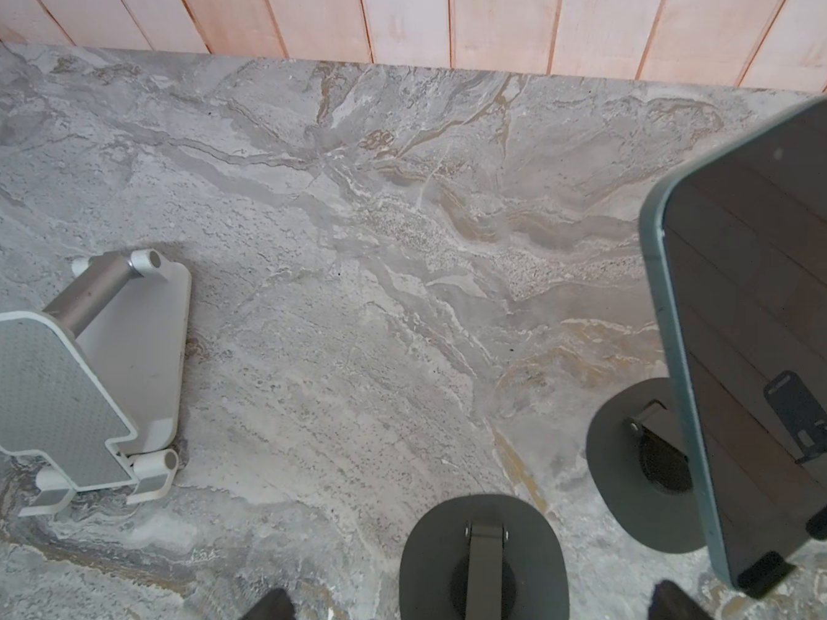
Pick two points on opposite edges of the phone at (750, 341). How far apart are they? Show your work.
Actual span: about 14.9 cm
Endpoints: (741, 139), (763, 593)
Apparent span = sqrt((763 - 741)^2 + (593 - 139)^2) = 455 px
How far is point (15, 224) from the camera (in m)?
0.28
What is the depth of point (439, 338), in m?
0.25
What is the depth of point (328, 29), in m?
0.32
